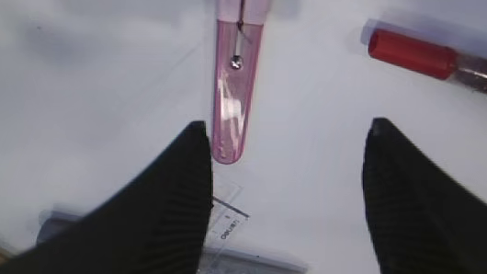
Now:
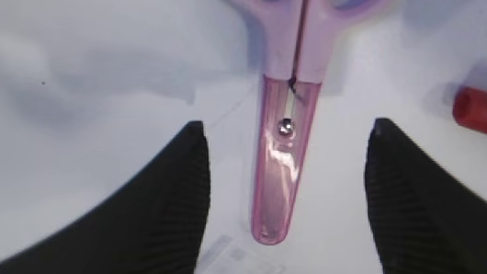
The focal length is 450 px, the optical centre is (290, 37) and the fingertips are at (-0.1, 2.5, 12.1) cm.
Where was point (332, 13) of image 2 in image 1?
out of view
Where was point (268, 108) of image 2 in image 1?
[221, 46]
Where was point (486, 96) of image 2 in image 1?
[392, 35]
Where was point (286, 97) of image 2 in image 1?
[235, 36]
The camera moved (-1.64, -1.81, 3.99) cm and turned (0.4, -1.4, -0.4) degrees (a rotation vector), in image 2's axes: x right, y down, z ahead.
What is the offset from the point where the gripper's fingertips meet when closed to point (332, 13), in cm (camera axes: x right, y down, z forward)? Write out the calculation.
In image 1: out of view, so can't triangulate
Estimated depth ≈ 13.4 cm
Right of the camera = (x − centre x) × depth / focal length = (332 − 290) × 13.4 / 450 = 1.3 cm
Down from the camera = (y − centre y) × depth / focal length = (13 − 37) × 13.4 / 450 = -0.7 cm
Offset = (right, down, depth) − fingertips = (1.3, -0.7, 13.4) − (-0.1, 2.5, 12.1) = (1.4, -3.2, 1.3) cm
If I closed now, would that point be between the fingertips? no
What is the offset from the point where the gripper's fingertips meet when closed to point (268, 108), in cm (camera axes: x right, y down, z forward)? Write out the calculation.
In image 1: (221, 46)
Lens distortion: small
With the camera's turn undone = (221, 46) rotated by (-0.4, 1.4, 0.4) degrees = (232, 49)
Shift in y = 49 − 108 = -59 px
Pixels from centre = 49 − 37 = 12 px
Depth = (focal length × move down − pixels from centre × move ahead) / shift = (450 × (-1.81) − 12 × 3.99) / (-59) = (-814.5 − 47.88) / (-59) = -862.38 / (-59) = 14.6 cm
Right of the camera = (x − centre x) × depth / focal length = (268 − 290) × 14.6 / 450 = -0.7 cm
Down from the camera = (y − centre y) × depth / focal length = (108 − 37) × 14.6 / 450 = 2.3 cm
Offset = (right, down, depth) − fingertips = (-0.7, 2.3, 14.6) − (-0.1, 2.5, 12.1) = (-0.6, -0.2, 2.5) cm
If I closed now, would that point be between the fingertips? no
